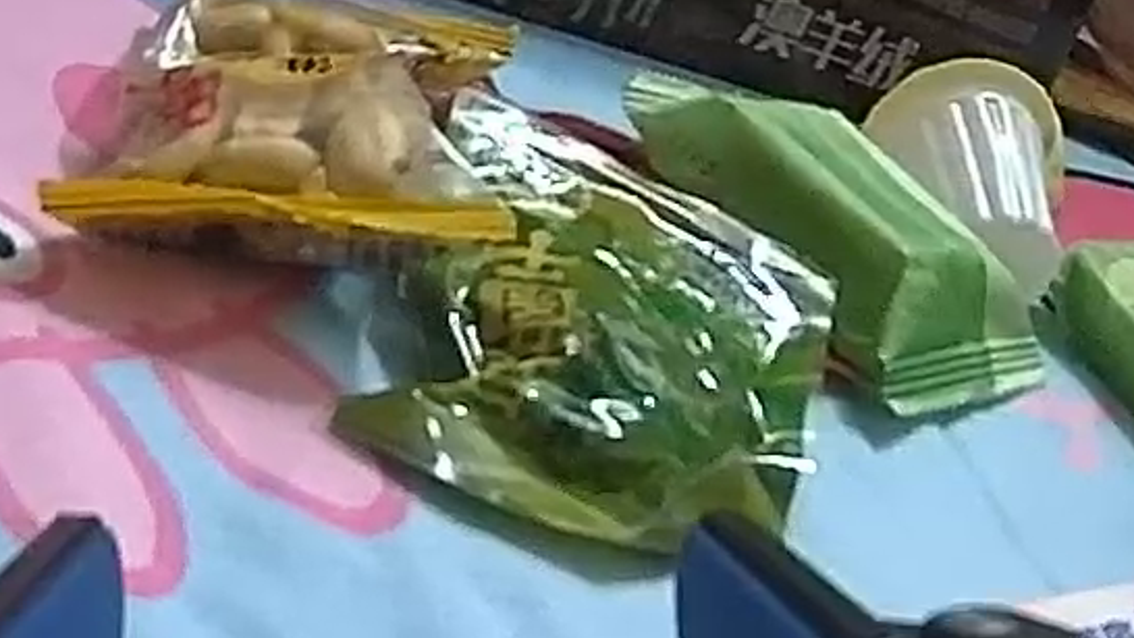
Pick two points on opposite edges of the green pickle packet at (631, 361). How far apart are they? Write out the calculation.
Real size ≈ 6.7 cm
Opposite edges: (407, 261), (802, 437)
Size in pixels = √((802 − 407)² + (437 − 261)²) = 432 px
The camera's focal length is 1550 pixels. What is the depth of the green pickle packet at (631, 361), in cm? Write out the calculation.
Distance = focal length × real size ÷ size in pixels = 1550 × 6.7 ÷ 432 = 24.0 cm
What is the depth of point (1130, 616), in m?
0.201
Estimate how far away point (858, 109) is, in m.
0.396
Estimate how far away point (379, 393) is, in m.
0.210
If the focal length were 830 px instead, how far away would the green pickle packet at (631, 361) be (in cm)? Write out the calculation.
Distance = focal length × real size ÷ size in pixels = 830 × 6.7 ÷ 432 = 12.9 cm
